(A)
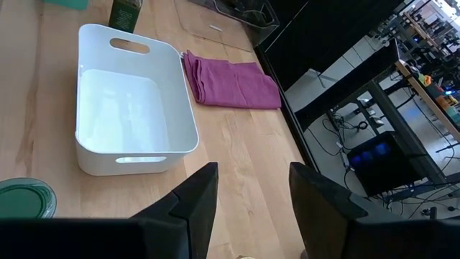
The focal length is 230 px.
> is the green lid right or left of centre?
left
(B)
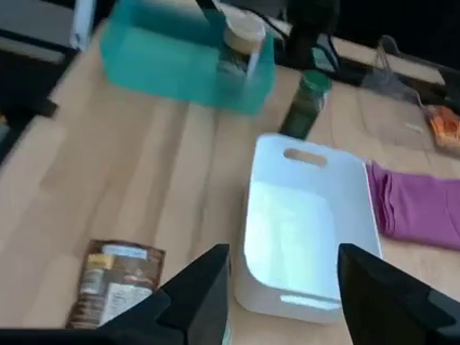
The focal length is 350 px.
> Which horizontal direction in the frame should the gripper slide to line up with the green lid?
right
